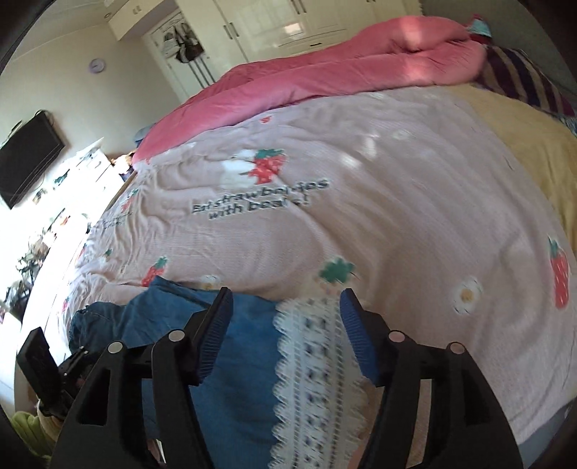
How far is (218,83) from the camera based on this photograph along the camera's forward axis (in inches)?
43.53

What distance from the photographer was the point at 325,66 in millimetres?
505

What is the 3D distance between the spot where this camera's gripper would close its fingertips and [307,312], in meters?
0.045

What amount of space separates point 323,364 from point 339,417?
0.043 m

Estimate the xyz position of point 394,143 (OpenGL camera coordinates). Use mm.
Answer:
(168, 146, -291)

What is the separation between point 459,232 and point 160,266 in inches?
17.07

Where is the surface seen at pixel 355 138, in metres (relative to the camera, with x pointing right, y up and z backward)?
(0.120, 0.171, -0.341)

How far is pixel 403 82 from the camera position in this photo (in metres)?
0.458

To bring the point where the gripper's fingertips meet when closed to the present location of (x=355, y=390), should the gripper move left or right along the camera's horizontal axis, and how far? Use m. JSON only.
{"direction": "right", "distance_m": 0.045}

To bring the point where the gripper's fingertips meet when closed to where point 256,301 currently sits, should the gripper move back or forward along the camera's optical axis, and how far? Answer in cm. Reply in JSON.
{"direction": "forward", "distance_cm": 6.6}

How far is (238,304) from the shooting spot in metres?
0.203

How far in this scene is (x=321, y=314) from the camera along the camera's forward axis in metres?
0.161

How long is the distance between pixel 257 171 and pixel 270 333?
0.988 ft

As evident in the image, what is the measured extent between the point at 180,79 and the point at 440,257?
150.24 inches

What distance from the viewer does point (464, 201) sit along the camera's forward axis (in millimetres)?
185

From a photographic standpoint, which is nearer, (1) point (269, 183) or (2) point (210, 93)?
(1) point (269, 183)

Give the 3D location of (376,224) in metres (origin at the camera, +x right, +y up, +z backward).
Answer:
(0.097, 0.015, -0.224)

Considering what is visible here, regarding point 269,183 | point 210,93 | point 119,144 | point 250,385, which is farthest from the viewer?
point 119,144

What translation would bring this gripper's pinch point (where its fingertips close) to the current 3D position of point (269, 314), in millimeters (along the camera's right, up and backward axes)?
(-15, -29, -52)

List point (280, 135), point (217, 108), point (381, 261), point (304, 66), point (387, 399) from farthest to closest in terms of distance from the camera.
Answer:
1. point (217, 108)
2. point (304, 66)
3. point (280, 135)
4. point (381, 261)
5. point (387, 399)

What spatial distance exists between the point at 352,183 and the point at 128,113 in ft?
9.528

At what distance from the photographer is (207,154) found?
1.807ft

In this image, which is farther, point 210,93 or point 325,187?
point 210,93

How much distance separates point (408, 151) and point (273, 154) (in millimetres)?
245

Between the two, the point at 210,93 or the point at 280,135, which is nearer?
the point at 280,135

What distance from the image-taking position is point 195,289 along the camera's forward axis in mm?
270

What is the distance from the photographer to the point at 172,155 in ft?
2.265
